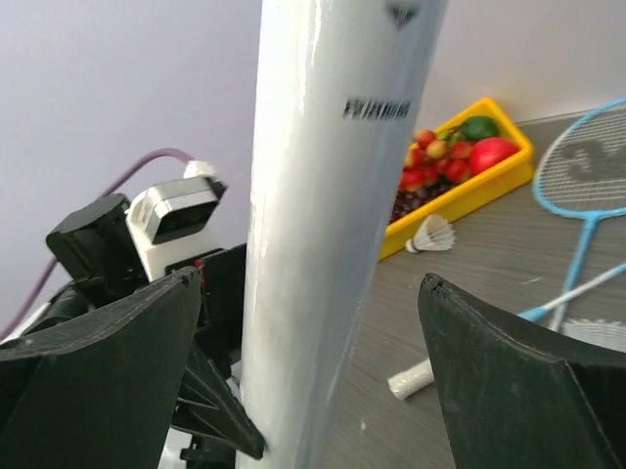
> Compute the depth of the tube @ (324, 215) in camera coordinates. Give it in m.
0.146 m.
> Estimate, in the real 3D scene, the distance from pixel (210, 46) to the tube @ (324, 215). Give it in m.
0.733 m.
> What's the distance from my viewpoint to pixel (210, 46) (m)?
0.749 m.
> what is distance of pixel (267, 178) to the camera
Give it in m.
0.151 m.
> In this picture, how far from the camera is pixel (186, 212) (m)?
0.247 m.
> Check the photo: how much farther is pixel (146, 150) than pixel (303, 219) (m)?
0.564 m.
